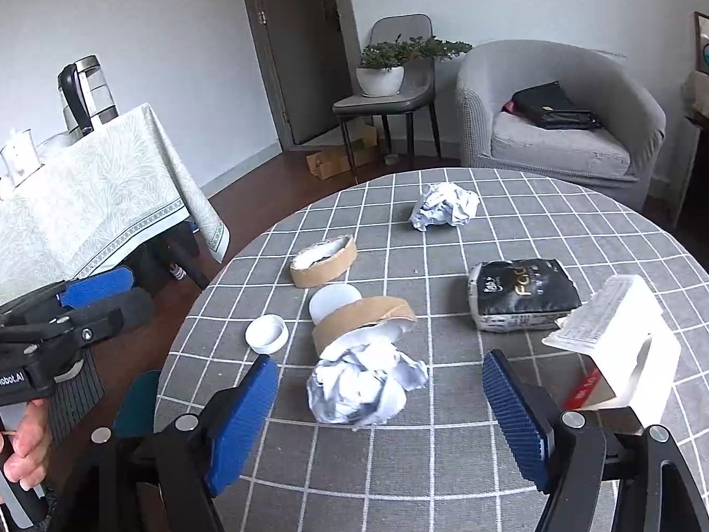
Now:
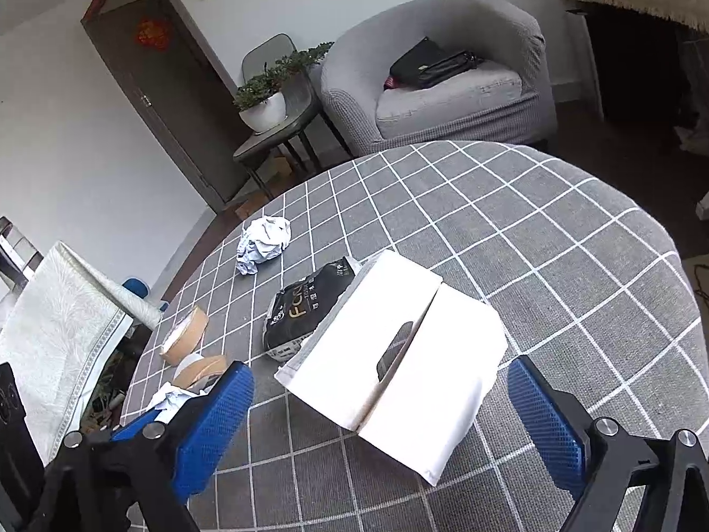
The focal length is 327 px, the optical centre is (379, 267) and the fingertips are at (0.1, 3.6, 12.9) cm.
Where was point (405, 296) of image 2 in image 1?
[648, 313]
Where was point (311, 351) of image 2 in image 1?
[603, 332]
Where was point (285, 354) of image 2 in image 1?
[498, 324]
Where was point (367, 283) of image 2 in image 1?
[631, 293]
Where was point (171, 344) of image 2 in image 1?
[310, 263]
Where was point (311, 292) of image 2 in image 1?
[536, 278]
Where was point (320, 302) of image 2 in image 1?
[545, 291]
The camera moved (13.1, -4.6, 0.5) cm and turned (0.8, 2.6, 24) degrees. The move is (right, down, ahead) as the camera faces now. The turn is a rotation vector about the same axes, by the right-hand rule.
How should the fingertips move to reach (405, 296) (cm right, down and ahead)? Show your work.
Match in image 1: (648, 313)
Lens distortion: too large to triangulate
Depth ≈ 13.6 cm
Right of the camera = (x - centre x) × depth / focal length = (405 - 379) × 13.6 / 327 = 1.1 cm
Down from the camera = (y - centre y) × depth / focal length = (296 - 267) × 13.6 / 327 = 1.2 cm
Offset = (right, down, depth) - fingertips = (1.1, 1.2, 13.6) - (0.1, 3.6, 12.9) = (1.0, -2.4, 0.7) cm
Would closing now pinch that exact spot? no
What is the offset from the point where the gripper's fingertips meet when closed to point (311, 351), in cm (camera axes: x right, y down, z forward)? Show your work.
Match in image 1: (603, 332)
Lens distortion: too large to triangulate
Depth ≈ 12.5 cm
Right of the camera ≈ -2.7 cm
Down from the camera ≈ 3.4 cm
Offset = (right, down, depth) - fingertips = (-2.7, 3.4, 12.5) - (0.1, 3.6, 12.9) = (-2.8, -0.2, -0.4) cm
Would closing now pinch that exact spot? maybe
